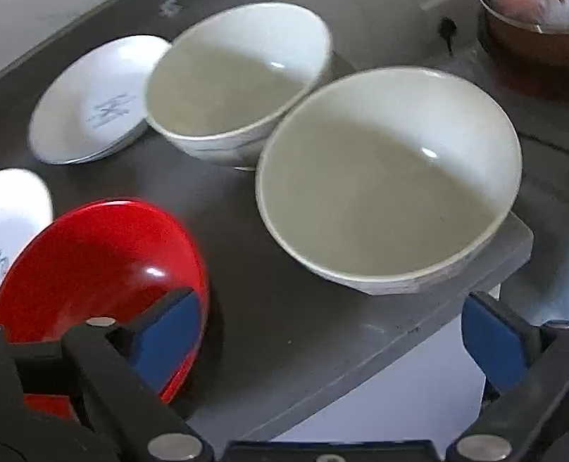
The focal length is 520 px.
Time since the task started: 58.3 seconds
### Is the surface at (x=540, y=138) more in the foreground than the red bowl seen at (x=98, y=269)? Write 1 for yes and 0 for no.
0

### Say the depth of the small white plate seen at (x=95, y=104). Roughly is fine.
~53 cm

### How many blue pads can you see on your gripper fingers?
There are two blue pads.

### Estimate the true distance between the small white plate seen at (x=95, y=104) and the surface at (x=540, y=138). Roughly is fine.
~55 cm

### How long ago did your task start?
Your task started 58.3 seconds ago.

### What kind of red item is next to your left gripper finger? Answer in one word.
Bowl

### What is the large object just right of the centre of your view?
It is a whitish, cream-coloured bowl.

